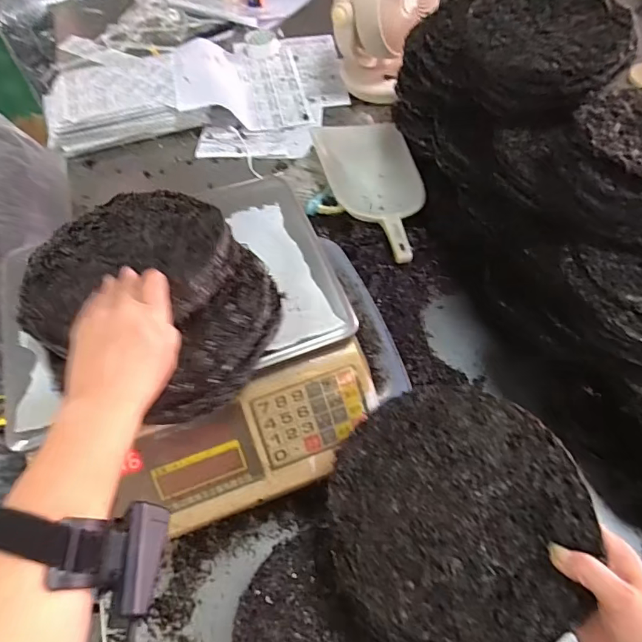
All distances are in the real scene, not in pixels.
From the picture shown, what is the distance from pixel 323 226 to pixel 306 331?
462 mm

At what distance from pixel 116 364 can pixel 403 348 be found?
0.447 metres

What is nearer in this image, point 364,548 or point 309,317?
point 364,548

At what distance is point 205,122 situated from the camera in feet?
3.381

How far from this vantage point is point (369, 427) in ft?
1.310

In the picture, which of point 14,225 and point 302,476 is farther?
point 14,225

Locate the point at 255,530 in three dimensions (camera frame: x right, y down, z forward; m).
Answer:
(-0.086, 0.275, 0.592)

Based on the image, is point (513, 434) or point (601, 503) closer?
point (513, 434)

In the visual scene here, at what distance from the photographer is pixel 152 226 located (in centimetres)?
44.9

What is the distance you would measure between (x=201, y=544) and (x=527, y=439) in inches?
17.33

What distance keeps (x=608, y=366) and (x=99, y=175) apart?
3.263 ft

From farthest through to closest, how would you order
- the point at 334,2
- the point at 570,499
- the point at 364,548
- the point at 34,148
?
the point at 334,2, the point at 34,148, the point at 364,548, the point at 570,499

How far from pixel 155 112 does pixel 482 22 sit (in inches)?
27.65

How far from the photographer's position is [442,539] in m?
0.343

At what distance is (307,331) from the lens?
1.408 feet

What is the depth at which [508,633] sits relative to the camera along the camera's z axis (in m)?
0.308

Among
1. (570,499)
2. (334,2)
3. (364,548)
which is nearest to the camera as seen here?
(570,499)

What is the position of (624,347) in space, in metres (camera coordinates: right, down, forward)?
(0.325, 0.028, 0.484)

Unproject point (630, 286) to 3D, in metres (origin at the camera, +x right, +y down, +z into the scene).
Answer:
(0.319, -0.035, 0.465)

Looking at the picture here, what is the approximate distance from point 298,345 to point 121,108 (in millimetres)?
837

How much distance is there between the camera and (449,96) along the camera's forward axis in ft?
2.324

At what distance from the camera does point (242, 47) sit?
121.6 centimetres

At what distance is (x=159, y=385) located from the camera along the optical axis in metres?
0.342
